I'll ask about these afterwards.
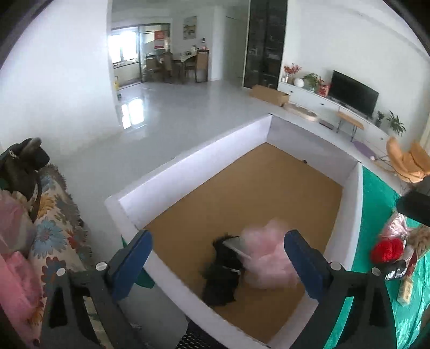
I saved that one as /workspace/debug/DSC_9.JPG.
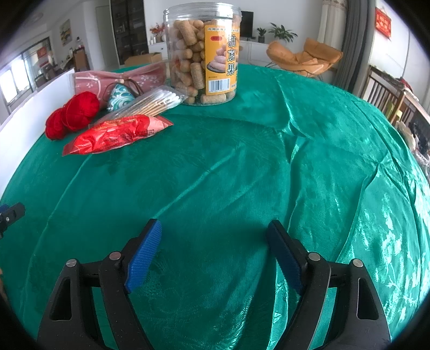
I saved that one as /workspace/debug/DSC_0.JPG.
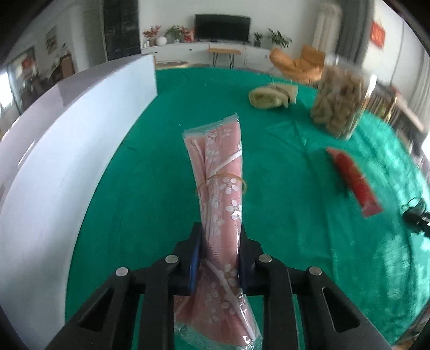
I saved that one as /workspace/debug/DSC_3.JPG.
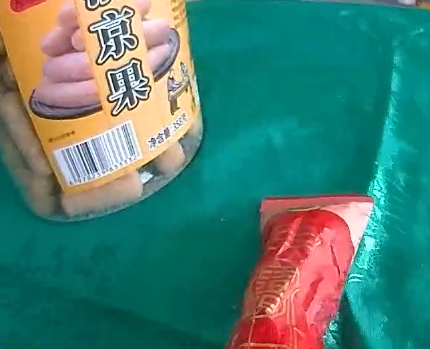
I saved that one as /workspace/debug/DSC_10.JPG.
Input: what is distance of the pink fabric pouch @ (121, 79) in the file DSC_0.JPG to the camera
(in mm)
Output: Approximately 214 millimetres
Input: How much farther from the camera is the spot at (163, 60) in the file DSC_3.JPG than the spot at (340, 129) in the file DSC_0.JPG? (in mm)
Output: 1913 millimetres
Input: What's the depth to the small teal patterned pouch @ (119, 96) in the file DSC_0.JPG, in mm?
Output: Approximately 212 millimetres
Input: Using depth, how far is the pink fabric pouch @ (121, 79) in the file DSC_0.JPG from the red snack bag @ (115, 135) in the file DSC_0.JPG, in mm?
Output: Approximately 139 millimetres
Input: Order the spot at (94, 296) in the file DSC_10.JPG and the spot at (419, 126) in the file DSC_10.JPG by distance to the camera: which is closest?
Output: The spot at (94, 296) in the file DSC_10.JPG
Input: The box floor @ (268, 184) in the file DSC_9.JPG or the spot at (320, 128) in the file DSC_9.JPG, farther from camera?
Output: The spot at (320, 128) in the file DSC_9.JPG
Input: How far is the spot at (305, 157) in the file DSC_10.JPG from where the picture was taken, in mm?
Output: Approximately 188 millimetres
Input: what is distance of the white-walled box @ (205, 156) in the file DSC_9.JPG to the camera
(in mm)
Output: Approximately 322 millimetres
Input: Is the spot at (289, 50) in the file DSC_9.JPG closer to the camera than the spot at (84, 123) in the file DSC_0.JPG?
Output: No
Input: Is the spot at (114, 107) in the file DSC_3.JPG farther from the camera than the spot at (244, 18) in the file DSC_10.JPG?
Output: No
